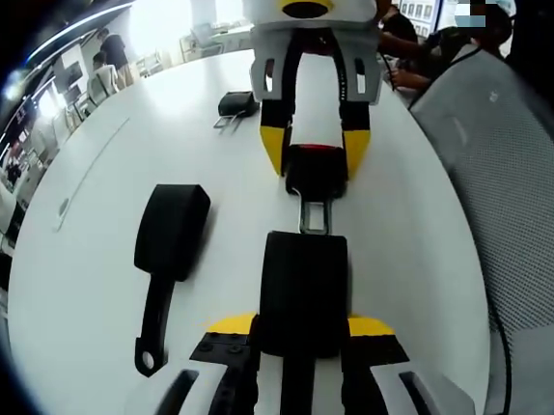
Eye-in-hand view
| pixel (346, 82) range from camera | 127 millimetres. |
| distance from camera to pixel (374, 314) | 111 millimetres. |
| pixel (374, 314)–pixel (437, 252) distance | 78 millimetres. |
